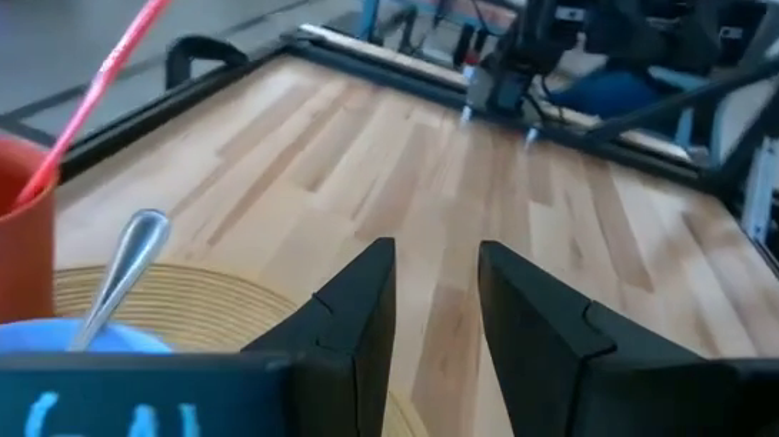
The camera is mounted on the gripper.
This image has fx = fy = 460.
### Relative to the claw's center line in the wrist camera, how far up or down is the bowl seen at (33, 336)?
2.9 in down

### I need to know which of the red straw and the metal spoon is closer to the gripper fingertips.
the metal spoon

### The bowl, left of the hand or right of it?
left

### How far is it, along the gripper's heading, from the fingertips to the bowl?
2.6 in

